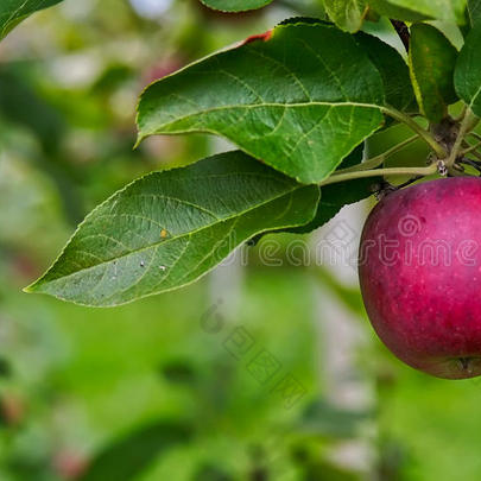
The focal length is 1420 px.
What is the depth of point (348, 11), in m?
0.495
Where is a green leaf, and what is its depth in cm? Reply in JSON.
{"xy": [172, 228], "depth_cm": 50.7}
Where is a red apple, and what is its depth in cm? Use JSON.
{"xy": [461, 274], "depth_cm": 51.0}
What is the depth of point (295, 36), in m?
0.501
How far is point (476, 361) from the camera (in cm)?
53.0
